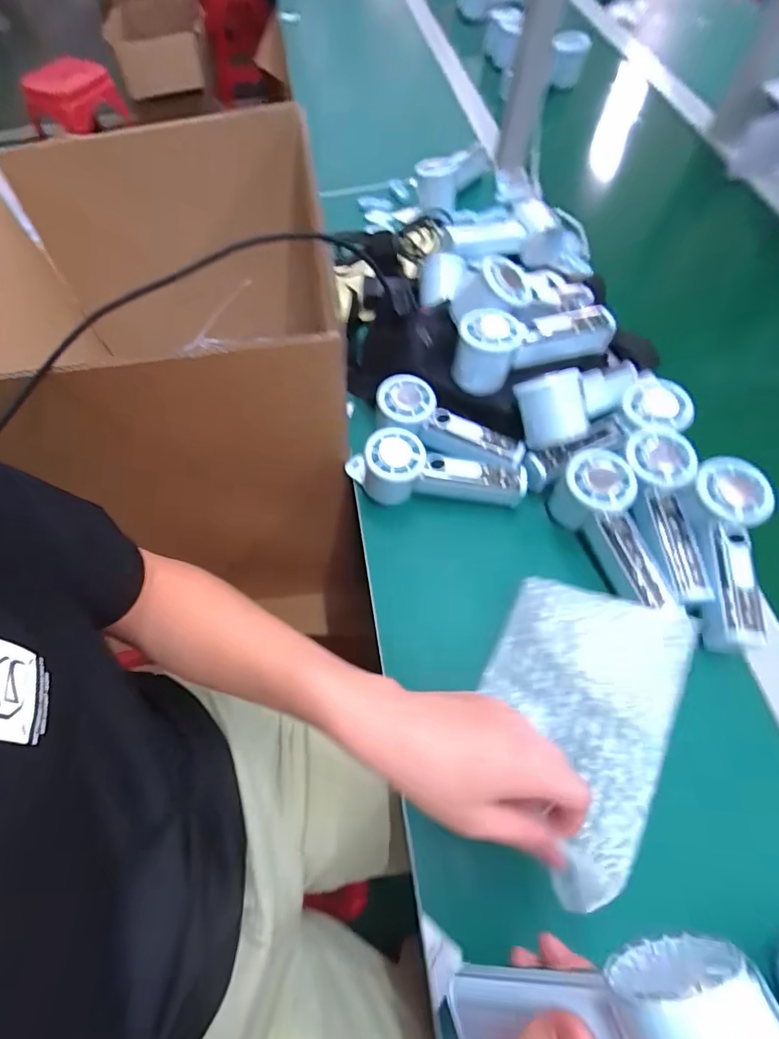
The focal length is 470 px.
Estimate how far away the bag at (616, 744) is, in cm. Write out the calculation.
Edge pixels: (652, 607), (566, 911)
Physical span ≈ 22.4 cm
Apparent span = √((652 − 566)² + (911 − 607)²) = 316 px
Depth = focal length × physical span / apparent span = 470 × 22.4 / 316 = 33.3 cm
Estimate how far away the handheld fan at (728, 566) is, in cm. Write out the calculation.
Edge pixels: (728, 456), (728, 652)
Physical span ≈ 16.1 cm
Apparent span = 652 − 456 = 196 px
Depth = focal length × physical span / apparent span = 470 × 16.1 / 196 = 38.6 cm
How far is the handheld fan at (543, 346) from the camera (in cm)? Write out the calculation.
Edge pixels: (454, 354), (608, 349)
Physical span ≈ 15.2 cm
Apparent span = √((608 − 454)² + (354 − 349)²) = 154 px
Depth = focal length × physical span / apparent span = 470 × 15.2 / 154 = 46.4 cm
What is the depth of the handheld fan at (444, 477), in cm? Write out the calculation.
Edge pixels: (345, 466), (524, 470)
Physical span ≈ 17.8 cm
Apparent span = √((524 − 345)² + (470 − 466)²) = 179 px
Depth = focal length × physical span / apparent span = 470 × 17.8 / 179 = 46.7 cm
